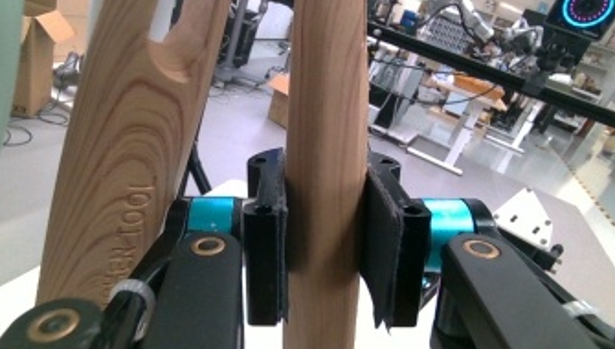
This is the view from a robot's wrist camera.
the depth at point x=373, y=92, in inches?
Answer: Depth: 150.8 inches.
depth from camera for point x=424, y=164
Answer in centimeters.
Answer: About 348.2 centimeters from the camera.
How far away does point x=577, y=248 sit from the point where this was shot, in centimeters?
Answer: Its depth is about 293.7 centimeters.
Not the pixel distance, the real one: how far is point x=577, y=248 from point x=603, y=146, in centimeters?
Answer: ~406.0 centimeters
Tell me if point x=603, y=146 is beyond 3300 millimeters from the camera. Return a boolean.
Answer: True
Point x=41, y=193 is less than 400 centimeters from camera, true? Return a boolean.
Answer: True
